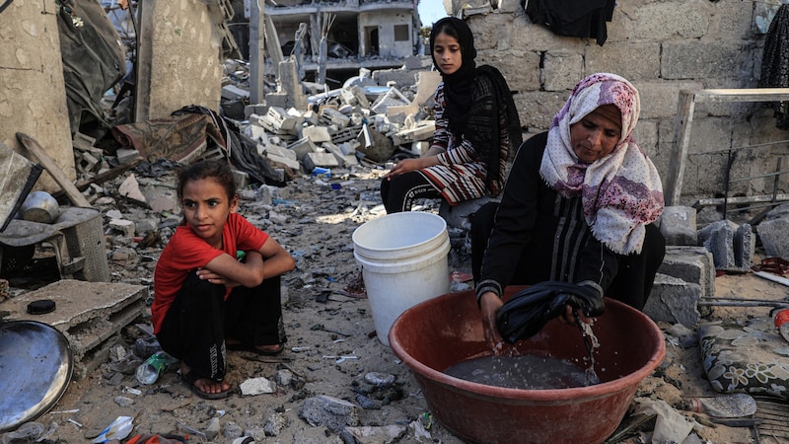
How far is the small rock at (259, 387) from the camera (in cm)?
257.0
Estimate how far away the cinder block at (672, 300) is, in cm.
309.2
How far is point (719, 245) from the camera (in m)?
3.771
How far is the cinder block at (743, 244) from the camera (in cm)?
375.6
